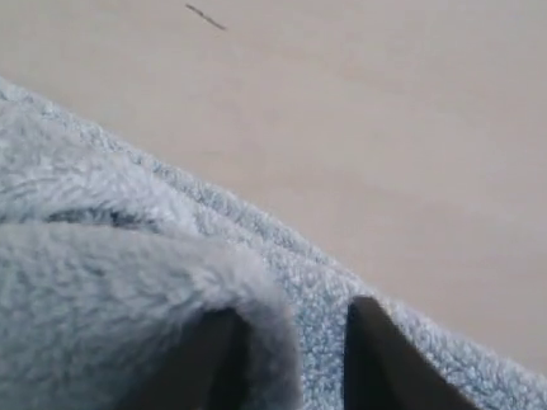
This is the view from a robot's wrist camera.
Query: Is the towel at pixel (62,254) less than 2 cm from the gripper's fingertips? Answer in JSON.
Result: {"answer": false}
